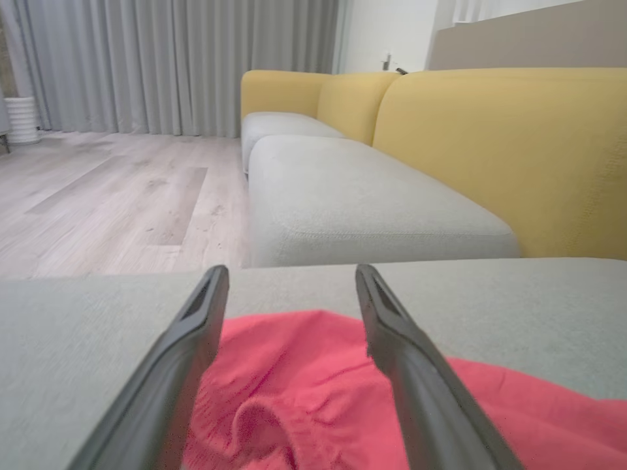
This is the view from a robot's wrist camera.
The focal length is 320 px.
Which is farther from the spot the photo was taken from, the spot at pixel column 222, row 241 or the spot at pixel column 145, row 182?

The spot at pixel column 145, row 182 is deeper.

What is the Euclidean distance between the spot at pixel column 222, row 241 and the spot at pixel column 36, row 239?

My estimate is 2.2 ft.

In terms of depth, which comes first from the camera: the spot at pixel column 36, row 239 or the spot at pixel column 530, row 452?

Closer: the spot at pixel column 530, row 452

